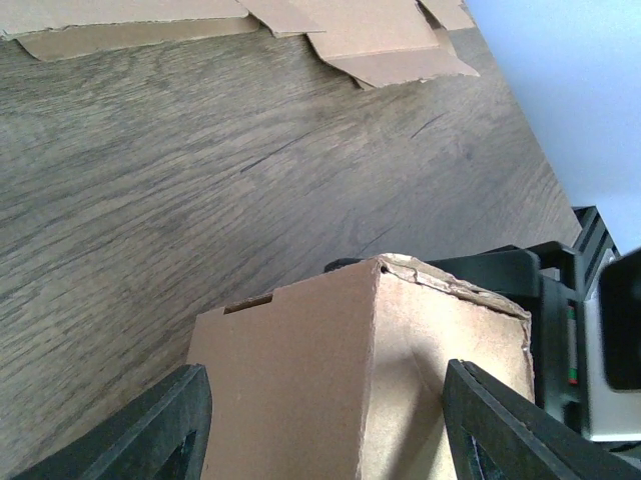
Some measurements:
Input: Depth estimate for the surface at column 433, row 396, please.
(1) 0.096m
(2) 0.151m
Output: (1) 0.096m
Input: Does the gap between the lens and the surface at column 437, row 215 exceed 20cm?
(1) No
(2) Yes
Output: (2) Yes
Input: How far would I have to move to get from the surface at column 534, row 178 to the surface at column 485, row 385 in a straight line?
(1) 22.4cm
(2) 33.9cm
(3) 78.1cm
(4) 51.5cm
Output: (4) 51.5cm
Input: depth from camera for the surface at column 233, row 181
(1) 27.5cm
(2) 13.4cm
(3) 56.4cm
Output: (1) 27.5cm
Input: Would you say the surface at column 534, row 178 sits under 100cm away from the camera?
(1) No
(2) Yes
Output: (2) Yes
